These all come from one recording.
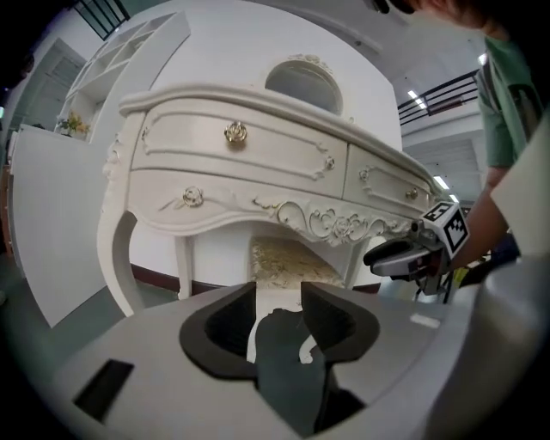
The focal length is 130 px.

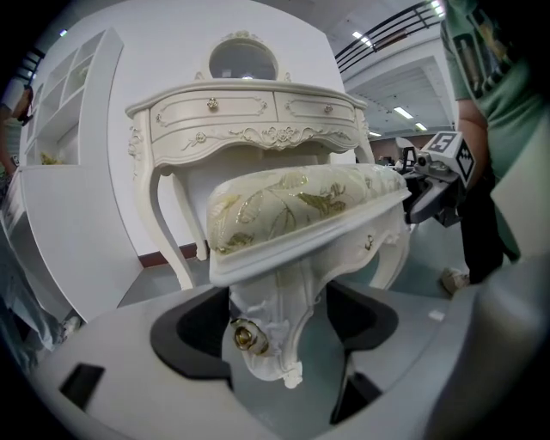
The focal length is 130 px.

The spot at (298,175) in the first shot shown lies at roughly 20.7 cm from the camera.
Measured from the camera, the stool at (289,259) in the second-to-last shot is 38.3 cm away.
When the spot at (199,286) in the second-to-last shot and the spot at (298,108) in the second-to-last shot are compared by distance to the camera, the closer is the spot at (298,108) in the second-to-last shot.
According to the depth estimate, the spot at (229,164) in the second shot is 67.1 cm from the camera.
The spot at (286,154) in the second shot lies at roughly 74.0 cm from the camera.
